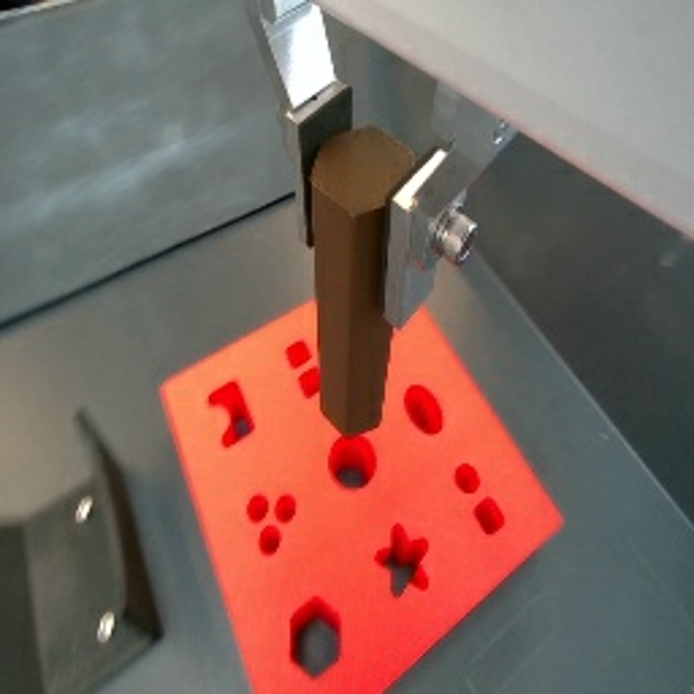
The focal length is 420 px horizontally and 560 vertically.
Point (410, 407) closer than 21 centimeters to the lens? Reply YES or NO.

NO

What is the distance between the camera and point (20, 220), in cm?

42.4 centimeters

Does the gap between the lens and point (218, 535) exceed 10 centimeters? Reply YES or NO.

YES

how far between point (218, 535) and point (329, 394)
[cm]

16.3 centimeters

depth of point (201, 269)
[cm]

47.2 centimeters

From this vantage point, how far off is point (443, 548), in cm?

29.7 centimeters

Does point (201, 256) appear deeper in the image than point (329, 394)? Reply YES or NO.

YES

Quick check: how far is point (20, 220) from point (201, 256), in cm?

17.7 centimeters

